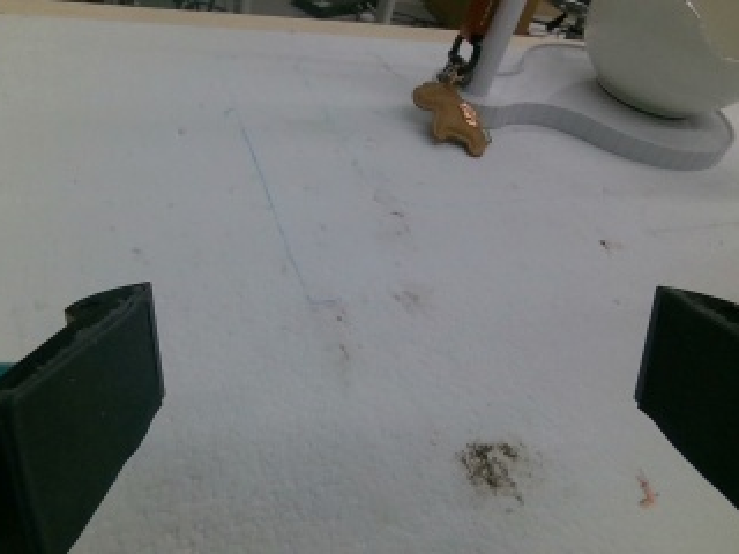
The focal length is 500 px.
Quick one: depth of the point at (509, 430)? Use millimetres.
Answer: 177mm
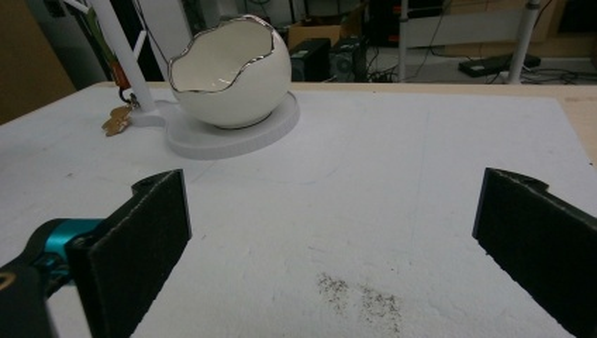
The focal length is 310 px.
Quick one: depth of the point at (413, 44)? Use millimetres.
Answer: 1576mm
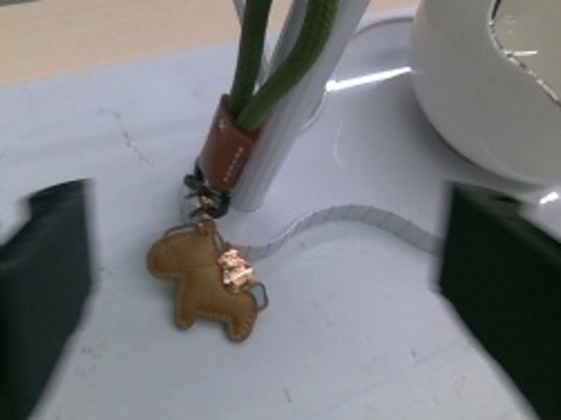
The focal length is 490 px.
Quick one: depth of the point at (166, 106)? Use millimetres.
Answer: 258mm
